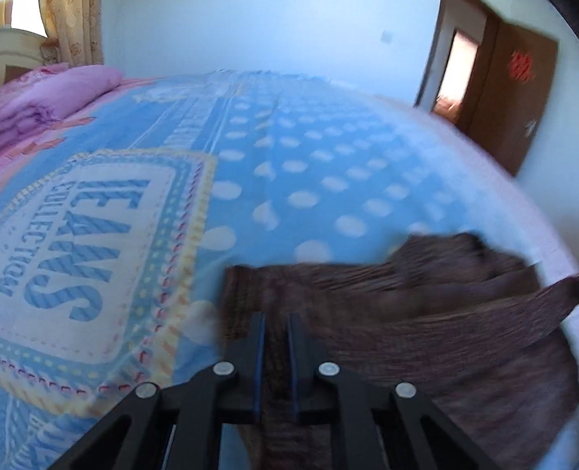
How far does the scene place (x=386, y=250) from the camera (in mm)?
228

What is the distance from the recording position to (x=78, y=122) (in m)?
0.379

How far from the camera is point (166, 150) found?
11.37 inches

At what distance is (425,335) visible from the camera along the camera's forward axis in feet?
0.487

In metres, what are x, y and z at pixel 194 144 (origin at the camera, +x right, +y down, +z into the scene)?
(-0.126, -0.125, 0.309)

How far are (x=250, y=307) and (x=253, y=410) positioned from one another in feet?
0.290

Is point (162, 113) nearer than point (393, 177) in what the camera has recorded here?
No

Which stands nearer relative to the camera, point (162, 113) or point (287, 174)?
point (287, 174)

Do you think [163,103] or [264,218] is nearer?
[264,218]

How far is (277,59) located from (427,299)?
1.960 meters

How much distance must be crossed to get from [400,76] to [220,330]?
7.626 ft

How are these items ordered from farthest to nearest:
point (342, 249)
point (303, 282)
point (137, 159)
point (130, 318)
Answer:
point (137, 159)
point (342, 249)
point (303, 282)
point (130, 318)

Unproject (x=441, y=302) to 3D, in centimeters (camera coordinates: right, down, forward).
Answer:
(12.4, 5.1, 17.2)

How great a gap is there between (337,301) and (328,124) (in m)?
0.391

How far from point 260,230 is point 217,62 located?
74.58 inches

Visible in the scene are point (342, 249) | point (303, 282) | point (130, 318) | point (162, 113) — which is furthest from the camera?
point (162, 113)

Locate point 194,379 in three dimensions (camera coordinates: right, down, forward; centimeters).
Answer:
(-2.9, 4.4, 6.4)

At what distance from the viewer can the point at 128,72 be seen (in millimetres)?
1370

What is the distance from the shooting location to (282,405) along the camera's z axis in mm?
107

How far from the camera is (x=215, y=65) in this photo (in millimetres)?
1516

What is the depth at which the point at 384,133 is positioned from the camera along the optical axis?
490 millimetres

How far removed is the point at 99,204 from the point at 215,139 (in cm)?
18.3

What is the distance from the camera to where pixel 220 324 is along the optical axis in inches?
5.56
